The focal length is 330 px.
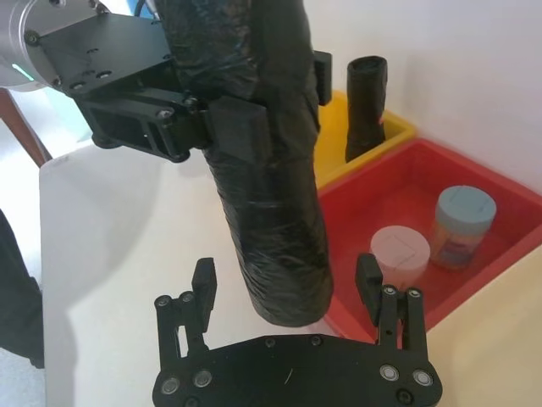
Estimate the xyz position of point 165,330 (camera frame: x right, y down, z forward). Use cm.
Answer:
(-3.9, 4.6, 12.0)

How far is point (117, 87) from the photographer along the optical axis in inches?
5.47

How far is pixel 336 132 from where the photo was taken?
533 mm

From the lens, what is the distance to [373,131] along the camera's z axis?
42.2cm

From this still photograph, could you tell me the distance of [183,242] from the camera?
43.9 cm

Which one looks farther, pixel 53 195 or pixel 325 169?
pixel 53 195

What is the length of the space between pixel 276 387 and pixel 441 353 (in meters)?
0.272

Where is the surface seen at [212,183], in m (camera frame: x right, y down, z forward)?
(-0.091, -0.030, 0.506)

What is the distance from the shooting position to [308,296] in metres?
0.158

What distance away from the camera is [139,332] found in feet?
1.187

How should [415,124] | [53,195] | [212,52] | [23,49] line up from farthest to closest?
[53,195] → [415,124] → [23,49] → [212,52]

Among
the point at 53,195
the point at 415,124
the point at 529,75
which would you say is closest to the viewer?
the point at 529,75

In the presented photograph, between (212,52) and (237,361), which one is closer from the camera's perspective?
(237,361)

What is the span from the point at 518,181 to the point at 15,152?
8.134ft

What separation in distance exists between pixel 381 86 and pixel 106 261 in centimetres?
40.9

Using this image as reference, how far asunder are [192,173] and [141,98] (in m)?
0.403

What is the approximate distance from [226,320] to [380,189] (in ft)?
0.803

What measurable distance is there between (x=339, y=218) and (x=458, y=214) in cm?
13.7

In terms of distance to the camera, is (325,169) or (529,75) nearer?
(529,75)

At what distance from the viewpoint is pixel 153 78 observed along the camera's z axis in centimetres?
14.4

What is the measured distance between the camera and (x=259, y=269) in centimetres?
15.2

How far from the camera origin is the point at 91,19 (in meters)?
0.184

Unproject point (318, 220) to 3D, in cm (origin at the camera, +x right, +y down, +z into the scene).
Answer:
(2.0, 0.7, 14.8)
